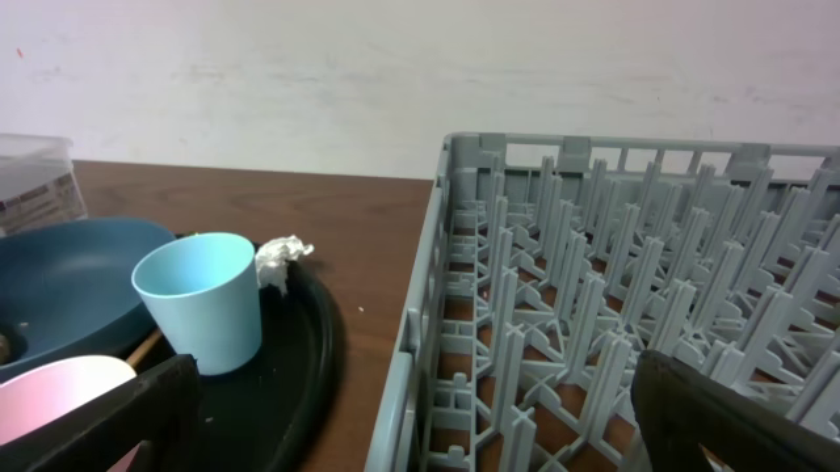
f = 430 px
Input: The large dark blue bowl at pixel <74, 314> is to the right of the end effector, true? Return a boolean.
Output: false
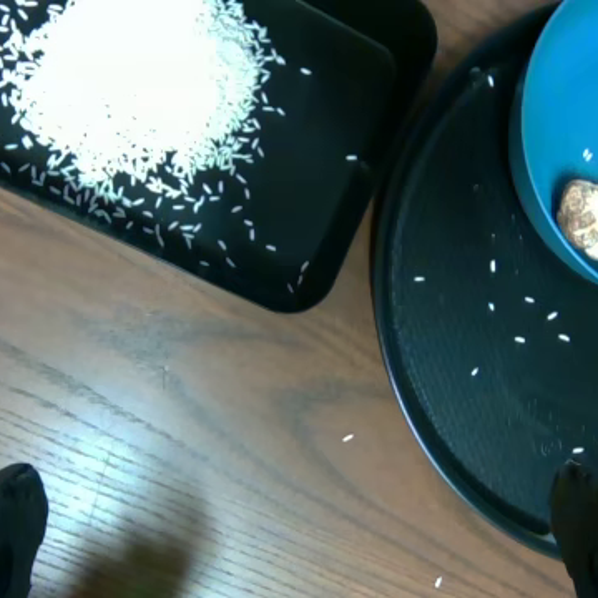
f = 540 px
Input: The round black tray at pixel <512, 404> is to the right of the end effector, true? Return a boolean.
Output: true
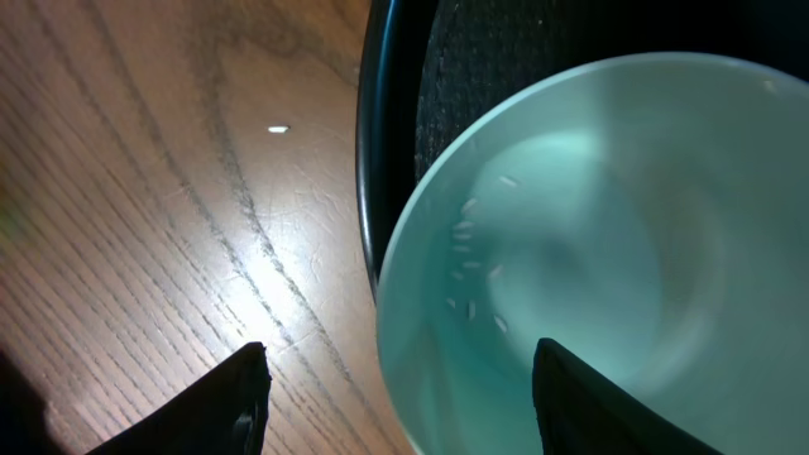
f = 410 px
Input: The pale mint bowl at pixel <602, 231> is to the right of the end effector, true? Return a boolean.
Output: true
